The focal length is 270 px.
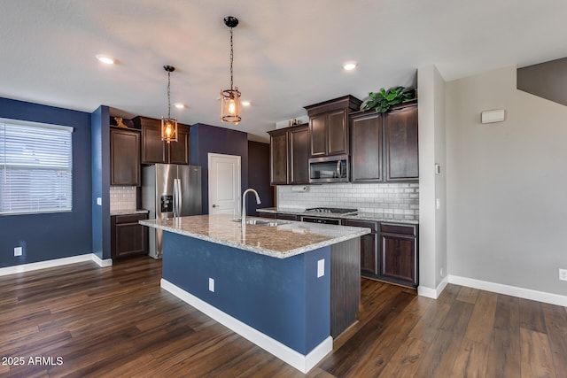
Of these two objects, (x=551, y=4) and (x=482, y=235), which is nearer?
(x=551, y=4)

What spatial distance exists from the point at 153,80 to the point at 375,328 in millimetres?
3691

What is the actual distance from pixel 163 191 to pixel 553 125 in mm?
5498

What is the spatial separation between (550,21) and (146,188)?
18.9 feet

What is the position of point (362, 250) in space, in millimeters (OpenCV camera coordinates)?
(1074, 840, 3705)

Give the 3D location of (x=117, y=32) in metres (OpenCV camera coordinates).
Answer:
(-1.42, -1.34, 2.35)

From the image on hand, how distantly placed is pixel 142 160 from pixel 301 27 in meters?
4.10

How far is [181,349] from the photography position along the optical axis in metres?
2.15

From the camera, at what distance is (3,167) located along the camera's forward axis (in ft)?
13.1

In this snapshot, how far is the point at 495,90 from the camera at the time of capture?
3.19 metres

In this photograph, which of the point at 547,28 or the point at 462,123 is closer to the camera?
the point at 547,28

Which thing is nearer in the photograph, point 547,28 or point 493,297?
point 547,28

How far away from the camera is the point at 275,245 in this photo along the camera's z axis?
1.75 meters

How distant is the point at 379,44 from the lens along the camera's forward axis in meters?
2.62

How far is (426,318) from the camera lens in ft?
8.58

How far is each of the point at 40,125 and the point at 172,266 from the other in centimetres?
328

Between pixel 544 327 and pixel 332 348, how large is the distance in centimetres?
193

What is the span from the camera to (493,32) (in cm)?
240

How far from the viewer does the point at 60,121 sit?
4492 millimetres

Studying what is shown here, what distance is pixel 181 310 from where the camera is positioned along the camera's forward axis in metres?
2.80

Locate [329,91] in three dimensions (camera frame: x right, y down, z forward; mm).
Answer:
(648, -1383, 3883)

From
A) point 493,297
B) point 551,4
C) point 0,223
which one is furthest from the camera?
point 0,223

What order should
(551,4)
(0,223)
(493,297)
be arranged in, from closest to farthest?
(551,4) → (493,297) → (0,223)
